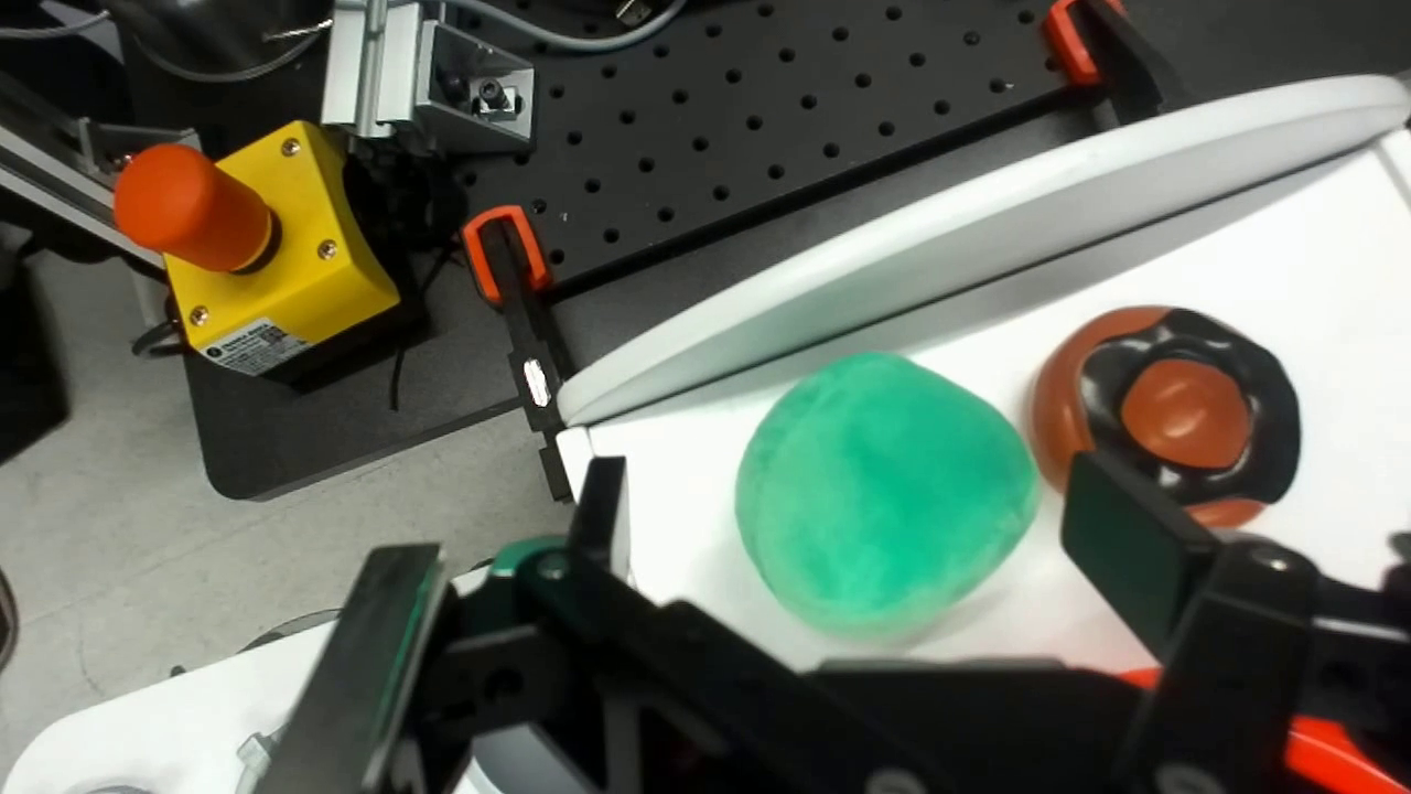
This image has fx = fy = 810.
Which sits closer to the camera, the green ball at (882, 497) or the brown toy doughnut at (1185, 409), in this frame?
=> Going with the green ball.
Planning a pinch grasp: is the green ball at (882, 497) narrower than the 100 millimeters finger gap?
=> Yes.
